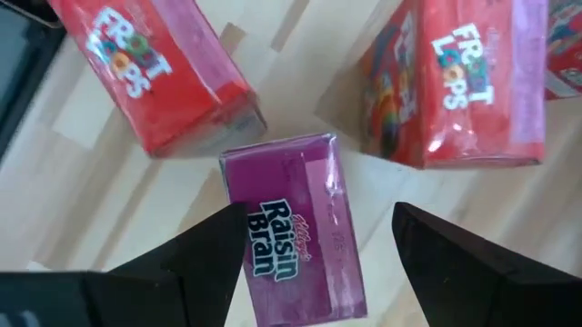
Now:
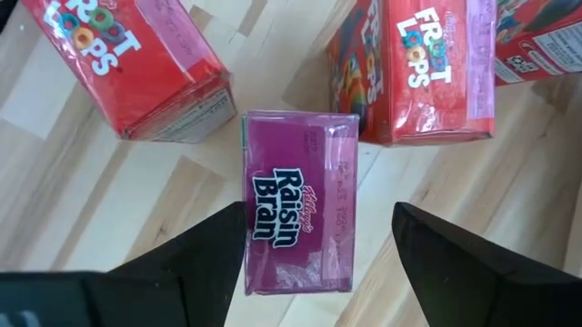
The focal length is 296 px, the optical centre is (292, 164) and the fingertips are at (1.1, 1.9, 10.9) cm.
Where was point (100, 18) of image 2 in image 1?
[136, 44]
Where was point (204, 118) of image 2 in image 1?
[232, 135]
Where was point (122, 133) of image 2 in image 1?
[151, 153]
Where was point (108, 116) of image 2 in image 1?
[140, 137]
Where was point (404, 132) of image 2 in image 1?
[438, 156]
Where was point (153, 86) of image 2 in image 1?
[182, 108]
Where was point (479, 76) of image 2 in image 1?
[526, 97]
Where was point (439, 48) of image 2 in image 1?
[480, 67]
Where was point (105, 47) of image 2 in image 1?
[139, 71]
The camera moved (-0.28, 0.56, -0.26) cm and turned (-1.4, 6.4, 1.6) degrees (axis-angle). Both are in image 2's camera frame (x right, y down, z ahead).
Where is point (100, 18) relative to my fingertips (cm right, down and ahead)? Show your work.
Same point in image 1: (136, 44)
Lens distortion: small
Without the rotation = (136, 44) rotated by (1.4, -6.4, -1.6) degrees = (85, 32)
Parallax in x = 85 − 100 = -15 px
Pixels from centre = 85 − 292 = -207 px
Depth = (focal length × move right − pixels from centre × move ahead) / parallax = (296 × (-0.28) − (-207) × (-0.26)) / (-15) = (-82.88 − 53.82) / (-15) = -136.7 / (-15) = 9.1 cm
Right of the camera = (x − centre x) × depth / focal length = (100 − 292) × 9.1 / 296 = -5.9 cm
Down from the camera = (y − centre y) × depth / focal length = (18 − 164) × 9.1 / 296 = -4.5 cm
Offset = (right, down, depth) − fingertips = (-5.9, -4.5, 9.1) − (1.1, 1.9, 10.9) = (-7.0, -6.4, -1.8) cm
If I closed now, would that point be between the fingertips? no
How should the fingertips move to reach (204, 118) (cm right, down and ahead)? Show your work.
Same point in image 1: (232, 135)
Lens distortion: small
Without the rotation = (232, 135) rotated by (1.4, -6.4, -1.6) degrees = (195, 129)
Parallax in y = 129 − 118 = 11 px
Pixels from centre = 129 − 164 = -35 px
Depth = (focal length × move down − pixels from centre × move ahead) / parallax = (296 × 0.56 − (-35) × (-0.26)) / 11 = (165.76 − 9.1) / 11 = 156.66 / 11 = 14.2 cm
Right of the camera = (x − centre x) × depth / focal length = (204 − 292) × 14.2 / 296 = -4.2 cm
Down from the camera = (y − centre y) × depth / focal length = (118 − 164) × 14.2 / 296 = -2.2 cm
Offset = (right, down, depth) − fingertips = (-4.2, -2.2, 14.2) − (1.1, 1.9, 10.9) = (-5.3, -4.1, 3.3) cm
If I closed now, would that point be between the fingertips? no
